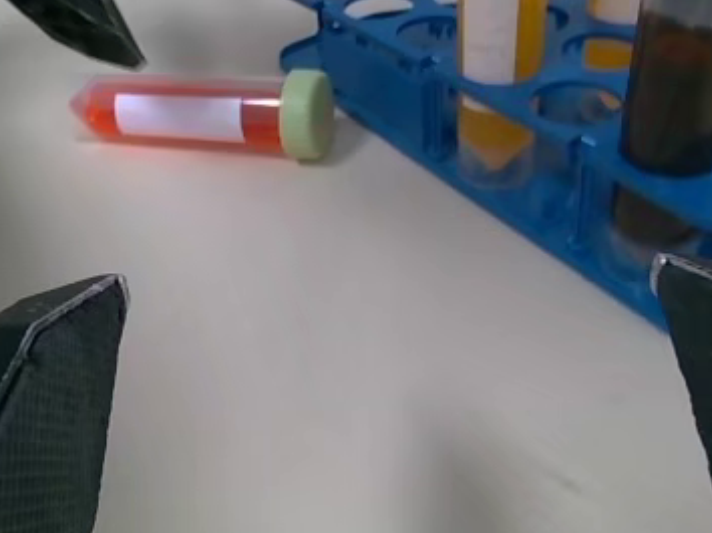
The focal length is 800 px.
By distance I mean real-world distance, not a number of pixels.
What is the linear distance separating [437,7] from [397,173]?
0.071m

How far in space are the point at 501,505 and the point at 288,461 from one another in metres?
0.052

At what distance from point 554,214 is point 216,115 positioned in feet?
0.433

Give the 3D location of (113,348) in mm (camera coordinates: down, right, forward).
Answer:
(10, -29, 94)

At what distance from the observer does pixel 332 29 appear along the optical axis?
12.81 inches

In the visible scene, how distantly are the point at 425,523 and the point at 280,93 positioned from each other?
179 millimetres

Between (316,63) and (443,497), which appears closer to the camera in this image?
(443,497)

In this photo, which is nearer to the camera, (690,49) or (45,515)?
(45,515)

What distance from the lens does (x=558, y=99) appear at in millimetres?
268

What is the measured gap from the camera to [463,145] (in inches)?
11.21

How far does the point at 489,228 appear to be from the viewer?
10.66 inches

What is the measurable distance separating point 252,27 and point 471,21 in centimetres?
16.9

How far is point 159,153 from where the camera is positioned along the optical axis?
12.64 inches

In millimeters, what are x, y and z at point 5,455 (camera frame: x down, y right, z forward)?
(16, -29, 64)

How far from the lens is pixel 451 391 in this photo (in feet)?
0.698

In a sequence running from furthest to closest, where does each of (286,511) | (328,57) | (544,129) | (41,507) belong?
(328,57), (544,129), (286,511), (41,507)

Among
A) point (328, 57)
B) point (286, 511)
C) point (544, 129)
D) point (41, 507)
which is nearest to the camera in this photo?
point (41, 507)

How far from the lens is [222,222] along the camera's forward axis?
28.2cm

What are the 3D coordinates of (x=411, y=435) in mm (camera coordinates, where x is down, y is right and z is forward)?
(43, 14, 202)

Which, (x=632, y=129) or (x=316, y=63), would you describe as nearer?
(x=632, y=129)

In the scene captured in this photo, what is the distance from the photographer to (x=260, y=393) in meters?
0.216

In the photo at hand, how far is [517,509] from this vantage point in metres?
0.183

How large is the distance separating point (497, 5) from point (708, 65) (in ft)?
0.242
